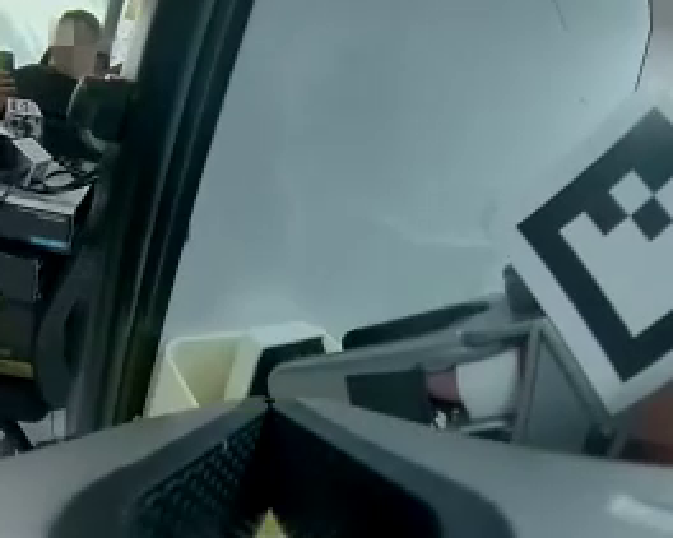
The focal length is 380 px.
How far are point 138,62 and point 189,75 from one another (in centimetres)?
1.9

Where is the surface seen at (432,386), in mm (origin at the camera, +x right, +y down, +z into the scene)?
(37, 45, 150)

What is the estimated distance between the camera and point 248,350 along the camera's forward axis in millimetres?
215

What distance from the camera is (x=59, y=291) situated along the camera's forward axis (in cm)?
61.7

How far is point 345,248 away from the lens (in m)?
0.265

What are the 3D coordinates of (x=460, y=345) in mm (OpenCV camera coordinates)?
(46, 29, 147)

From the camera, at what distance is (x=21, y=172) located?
0.551 meters

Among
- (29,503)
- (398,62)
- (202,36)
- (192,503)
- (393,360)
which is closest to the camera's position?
(29,503)

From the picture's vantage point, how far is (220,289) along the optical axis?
19.8cm

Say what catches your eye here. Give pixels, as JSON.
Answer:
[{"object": "whiteboard", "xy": [452, 128]}]

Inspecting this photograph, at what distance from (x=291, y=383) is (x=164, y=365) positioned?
0.063 meters

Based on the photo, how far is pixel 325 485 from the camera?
89 mm

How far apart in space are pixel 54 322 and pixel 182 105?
733mm

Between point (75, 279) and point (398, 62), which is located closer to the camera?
point (398, 62)

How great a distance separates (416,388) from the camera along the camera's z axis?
150 millimetres

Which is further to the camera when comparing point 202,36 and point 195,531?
point 202,36

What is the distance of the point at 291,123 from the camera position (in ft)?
0.583
